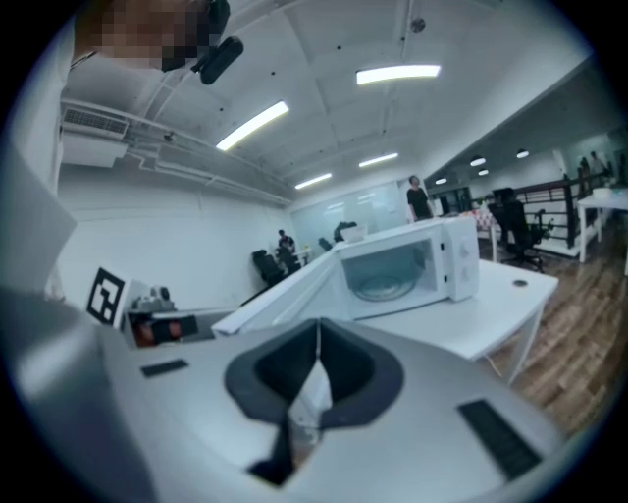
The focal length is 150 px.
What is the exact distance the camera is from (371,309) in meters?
0.444

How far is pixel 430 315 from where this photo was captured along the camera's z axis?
0.350 meters

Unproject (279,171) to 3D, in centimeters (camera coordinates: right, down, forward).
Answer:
(-139.1, -268.6, 486.0)

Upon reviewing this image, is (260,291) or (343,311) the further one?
(260,291)

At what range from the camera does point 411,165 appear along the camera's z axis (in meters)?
4.474

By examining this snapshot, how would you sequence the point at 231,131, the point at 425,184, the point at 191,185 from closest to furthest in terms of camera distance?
1. the point at 231,131
2. the point at 191,185
3. the point at 425,184

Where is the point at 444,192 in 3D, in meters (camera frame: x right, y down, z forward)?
(4.754, -2.054, 4.382)

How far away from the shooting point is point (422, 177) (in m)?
4.425

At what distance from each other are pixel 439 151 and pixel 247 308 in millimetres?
5211

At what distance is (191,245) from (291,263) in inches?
89.49

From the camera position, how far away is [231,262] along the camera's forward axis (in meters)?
3.020

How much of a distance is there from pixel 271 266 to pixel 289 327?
3.343 metres

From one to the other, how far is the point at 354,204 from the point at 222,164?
168.97 inches

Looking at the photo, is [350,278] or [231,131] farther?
[231,131]

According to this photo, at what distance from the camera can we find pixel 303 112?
260.1cm

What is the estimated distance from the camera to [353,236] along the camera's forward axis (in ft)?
1.585

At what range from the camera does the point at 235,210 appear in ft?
11.482

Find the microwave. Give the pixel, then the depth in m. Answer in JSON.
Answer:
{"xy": [412, 266], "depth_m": 0.554}
